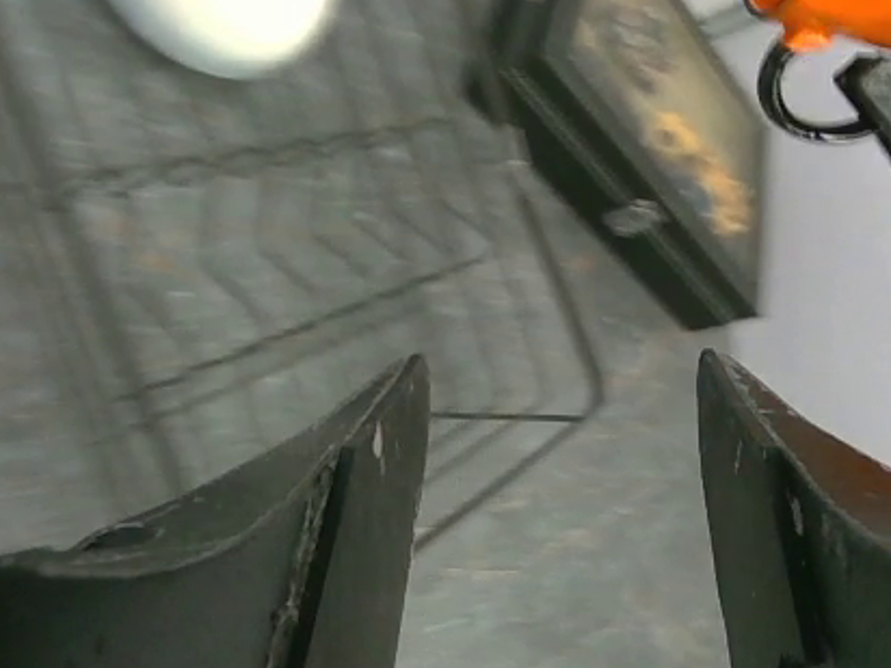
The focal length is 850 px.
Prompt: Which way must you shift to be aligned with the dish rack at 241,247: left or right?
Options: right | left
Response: left

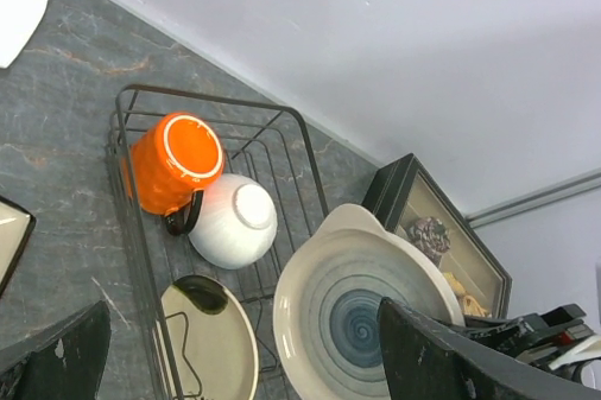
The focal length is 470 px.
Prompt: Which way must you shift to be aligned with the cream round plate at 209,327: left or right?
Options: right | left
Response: left

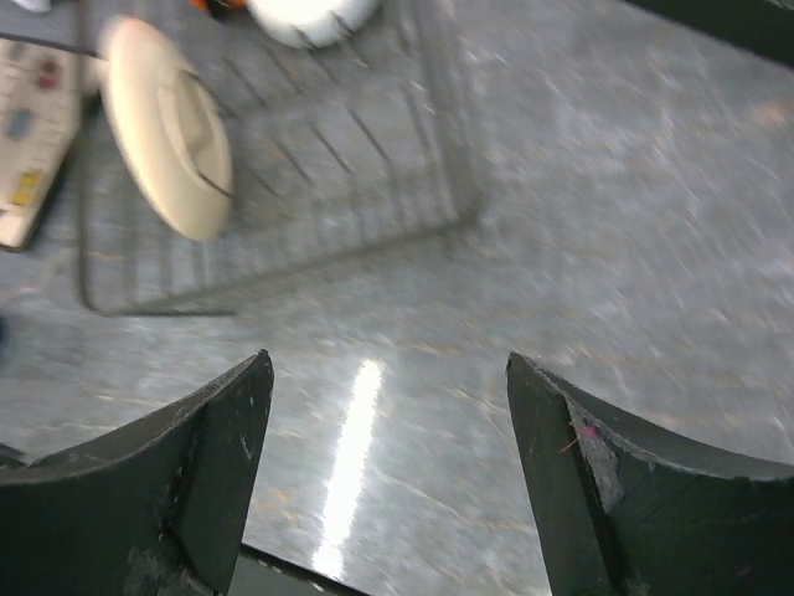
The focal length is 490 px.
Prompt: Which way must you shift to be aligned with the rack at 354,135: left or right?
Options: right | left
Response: left

